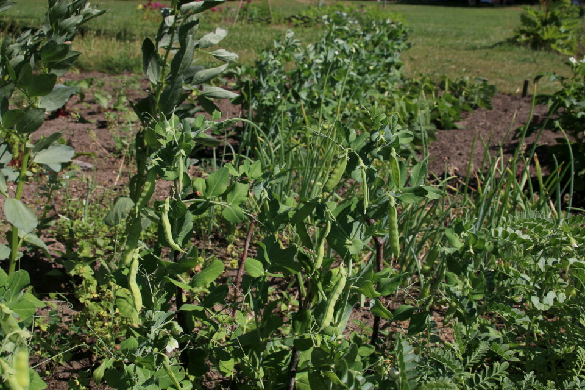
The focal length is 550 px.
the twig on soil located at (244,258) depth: 0.861 m
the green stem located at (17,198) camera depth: 0.774 m
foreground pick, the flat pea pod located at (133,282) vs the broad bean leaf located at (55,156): The flat pea pod
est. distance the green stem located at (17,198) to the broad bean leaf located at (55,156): 0.086 m
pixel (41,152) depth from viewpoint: 0.822 m
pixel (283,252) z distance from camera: 0.651 m
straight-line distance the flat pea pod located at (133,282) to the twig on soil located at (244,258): 0.282 m
